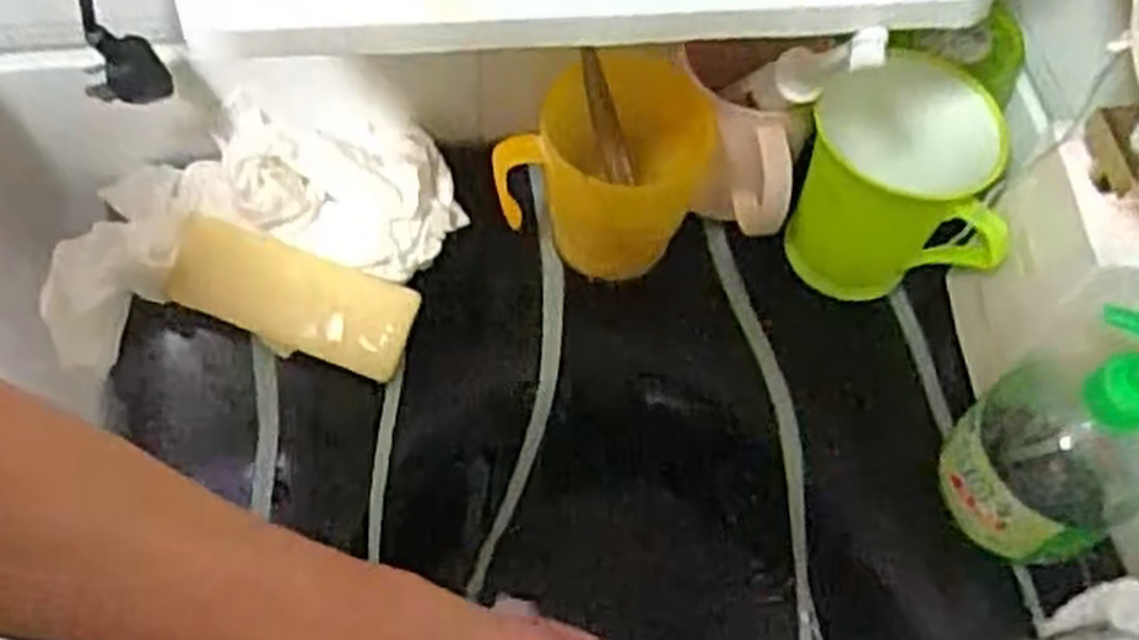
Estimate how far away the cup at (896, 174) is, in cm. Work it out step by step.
Opposite edges: (890, 49), (890, 293)
Actual size ≈ 13.6 cm
Size in pixels = 293 − 49 = 244 px
Focal length ≈ 1090 px
Distance from the camera = focal length × actual size ÷ size in pixels = 1090 × 13.6 ÷ 244 = 60.8 cm
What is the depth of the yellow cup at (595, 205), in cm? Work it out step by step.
Opposite edges: (682, 67), (558, 252)
Actual size ≈ 12.5 cm
Size in pixels = √((682 − 558)² + (252 − 67)²) = 223 px
Distance from the camera = focal length × actual size ÷ size in pixels = 1090 × 12.5 ÷ 223 = 61.1 cm
